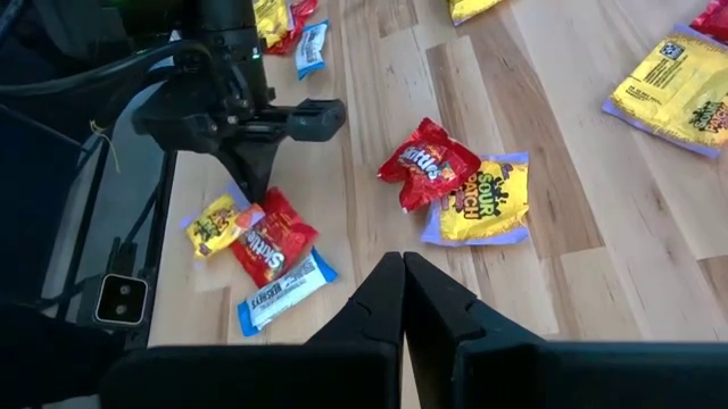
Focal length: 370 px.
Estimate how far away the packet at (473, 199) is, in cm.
26.7
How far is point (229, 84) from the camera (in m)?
0.270
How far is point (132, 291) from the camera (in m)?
0.352
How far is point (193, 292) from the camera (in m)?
0.357
